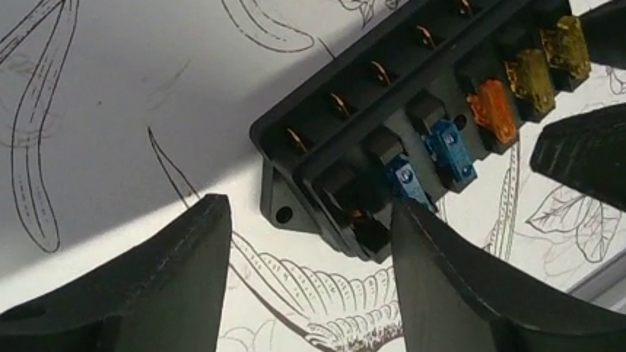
What is the depth value of the fuse box at pixel (434, 92)? In millimetres, please. No need to be exact.
157 millimetres
Figure out whether the fuse box at pixel (434, 92) lies left or right of the hand.
Right
Must the jaws be moved left so they line up with the blue fuse at pixel (447, 146)? (Y/N)
N
Would moving the gripper 40 millimetres in its pointing direction leave it still before the blue fuse at pixel (447, 146)? (Y/N)
N
